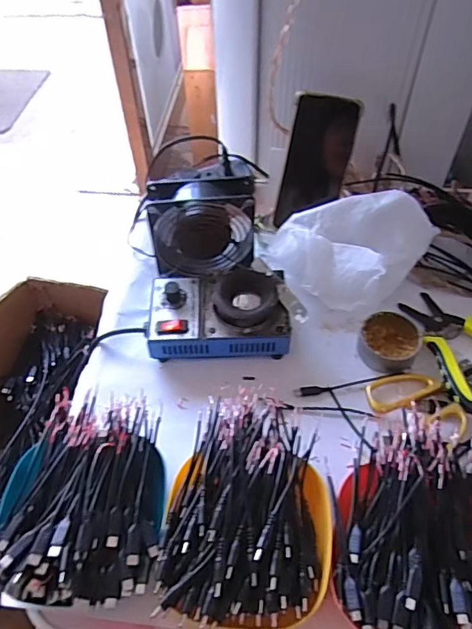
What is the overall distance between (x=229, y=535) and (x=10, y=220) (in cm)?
134.5

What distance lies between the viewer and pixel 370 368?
20.95 inches

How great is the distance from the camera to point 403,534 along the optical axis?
395 mm

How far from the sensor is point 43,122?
1.772 metres

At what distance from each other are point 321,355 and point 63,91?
5.702 ft

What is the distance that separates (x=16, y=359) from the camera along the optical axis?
0.831 metres

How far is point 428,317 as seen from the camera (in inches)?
22.24

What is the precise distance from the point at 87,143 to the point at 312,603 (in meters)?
1.637

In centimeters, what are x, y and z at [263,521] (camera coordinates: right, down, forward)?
(2.2, 16.4, 39.5)

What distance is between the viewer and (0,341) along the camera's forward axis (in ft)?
2.619

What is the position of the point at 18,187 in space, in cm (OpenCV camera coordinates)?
(-66.8, -39.2, 154.1)

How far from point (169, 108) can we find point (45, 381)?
1118 mm

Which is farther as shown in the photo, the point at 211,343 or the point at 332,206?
the point at 332,206

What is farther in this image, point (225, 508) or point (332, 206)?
point (332, 206)

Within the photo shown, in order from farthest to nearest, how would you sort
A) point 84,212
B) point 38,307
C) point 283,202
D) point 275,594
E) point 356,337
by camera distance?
point 84,212, point 38,307, point 283,202, point 356,337, point 275,594

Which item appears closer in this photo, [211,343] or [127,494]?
[127,494]

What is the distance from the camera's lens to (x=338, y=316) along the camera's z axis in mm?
574

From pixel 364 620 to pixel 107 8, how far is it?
3.979 feet

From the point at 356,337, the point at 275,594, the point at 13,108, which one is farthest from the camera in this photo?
the point at 13,108

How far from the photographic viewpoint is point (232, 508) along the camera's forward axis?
39.6 centimetres

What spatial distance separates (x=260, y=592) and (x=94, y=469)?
16.4 centimetres

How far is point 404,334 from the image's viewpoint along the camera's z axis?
0.541 m

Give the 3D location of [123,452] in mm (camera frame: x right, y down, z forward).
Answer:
(-98, 120, 434)
